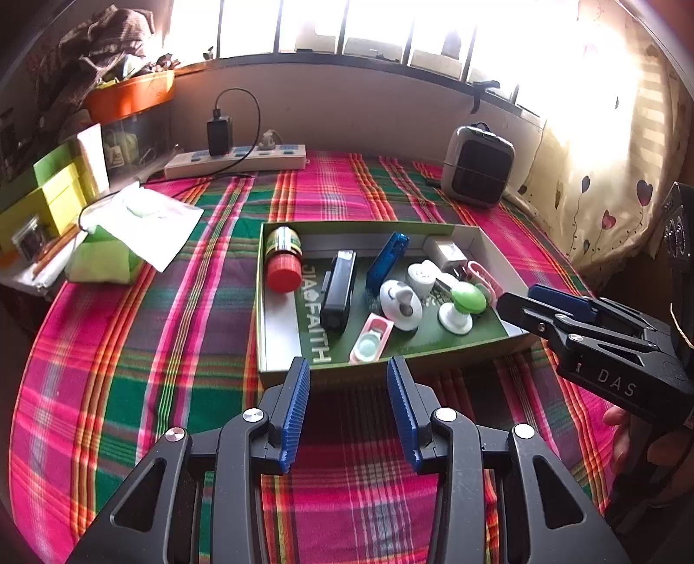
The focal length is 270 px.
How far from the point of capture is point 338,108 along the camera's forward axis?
475mm

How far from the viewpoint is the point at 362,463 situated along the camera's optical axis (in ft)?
0.454

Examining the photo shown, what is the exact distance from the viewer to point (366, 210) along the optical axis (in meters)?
0.335

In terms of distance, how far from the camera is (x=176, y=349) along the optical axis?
0.561ft

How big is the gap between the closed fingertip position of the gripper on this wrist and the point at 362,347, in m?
0.036

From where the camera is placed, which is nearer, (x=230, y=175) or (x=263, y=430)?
(x=263, y=430)

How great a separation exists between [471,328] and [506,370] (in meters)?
0.051

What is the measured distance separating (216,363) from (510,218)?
1.676 ft

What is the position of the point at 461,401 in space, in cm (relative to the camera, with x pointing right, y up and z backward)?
(8.5, -7.8, -17.3)

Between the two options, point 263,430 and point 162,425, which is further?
point 162,425

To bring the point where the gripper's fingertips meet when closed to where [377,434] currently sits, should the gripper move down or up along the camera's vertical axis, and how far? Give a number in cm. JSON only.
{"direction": "down", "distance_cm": 5.3}

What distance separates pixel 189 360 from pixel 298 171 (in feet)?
1.161

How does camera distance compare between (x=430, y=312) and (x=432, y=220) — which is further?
(x=432, y=220)

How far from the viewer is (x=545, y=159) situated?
1.503ft

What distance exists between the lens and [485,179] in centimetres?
37.2

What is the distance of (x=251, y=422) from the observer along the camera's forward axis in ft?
0.240

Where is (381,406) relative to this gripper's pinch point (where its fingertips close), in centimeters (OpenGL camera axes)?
(2.3, -3.9, -3.5)

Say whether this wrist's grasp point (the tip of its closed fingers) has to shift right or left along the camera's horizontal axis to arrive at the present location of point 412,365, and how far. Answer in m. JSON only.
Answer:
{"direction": "right", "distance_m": 0.042}

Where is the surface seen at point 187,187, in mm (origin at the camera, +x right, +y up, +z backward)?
(-249, 169, -340)

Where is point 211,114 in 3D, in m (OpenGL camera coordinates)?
(-0.311, 0.416, -0.454)

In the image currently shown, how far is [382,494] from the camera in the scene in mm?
125

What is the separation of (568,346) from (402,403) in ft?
0.264

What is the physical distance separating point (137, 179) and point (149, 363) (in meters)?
0.440

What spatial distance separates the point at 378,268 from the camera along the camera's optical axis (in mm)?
222

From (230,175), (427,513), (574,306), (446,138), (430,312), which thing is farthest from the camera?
(446,138)

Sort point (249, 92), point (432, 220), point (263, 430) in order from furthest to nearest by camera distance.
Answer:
point (249, 92), point (432, 220), point (263, 430)

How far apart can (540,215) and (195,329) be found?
2.201 feet
